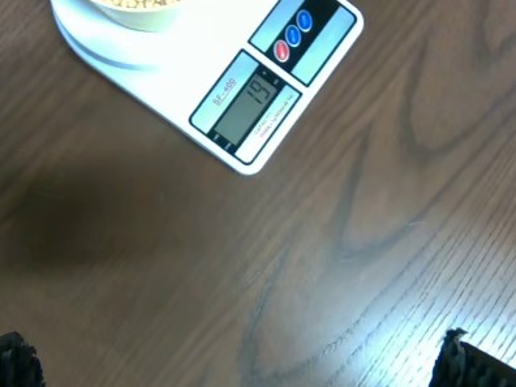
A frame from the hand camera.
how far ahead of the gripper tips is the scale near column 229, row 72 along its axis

248 millimeters

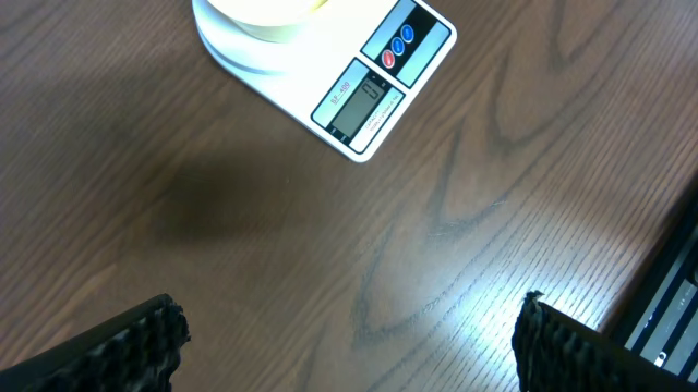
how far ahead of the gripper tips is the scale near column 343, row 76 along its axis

247 millimeters

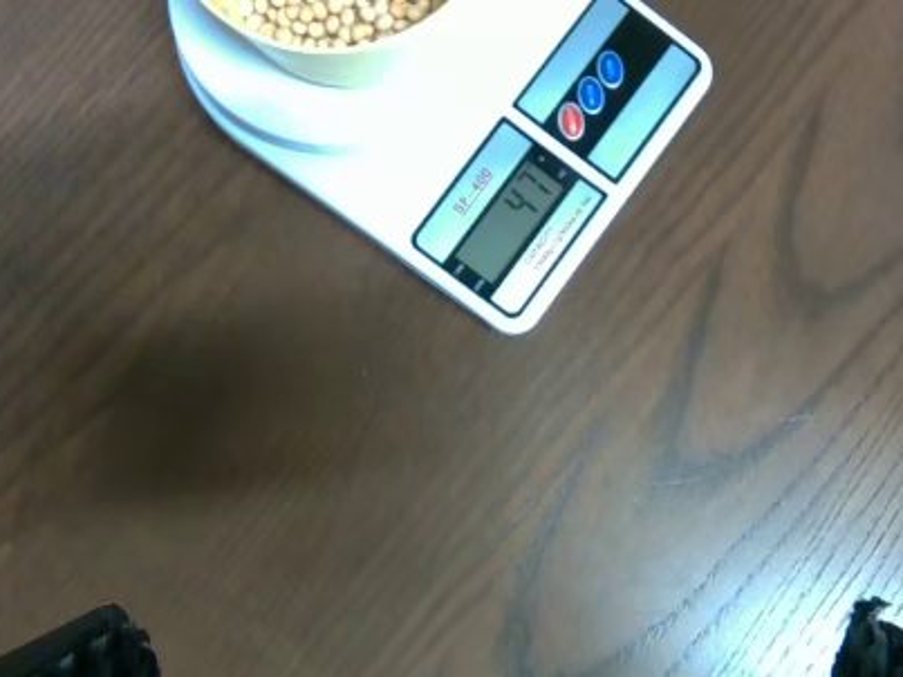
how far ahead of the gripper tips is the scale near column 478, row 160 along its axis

249 millimeters

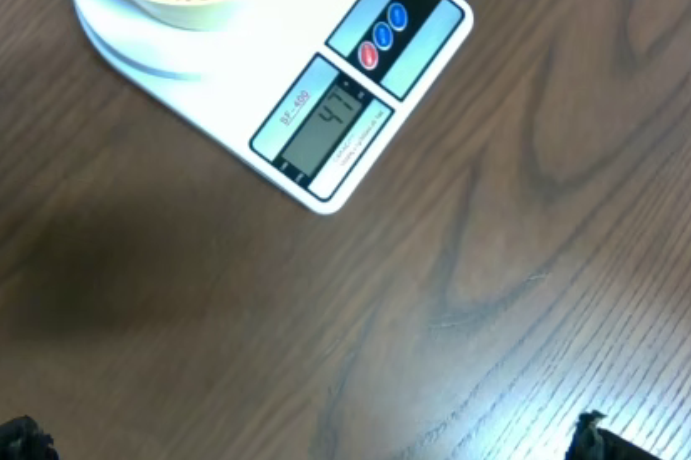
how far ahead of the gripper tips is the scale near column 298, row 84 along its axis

249 millimeters

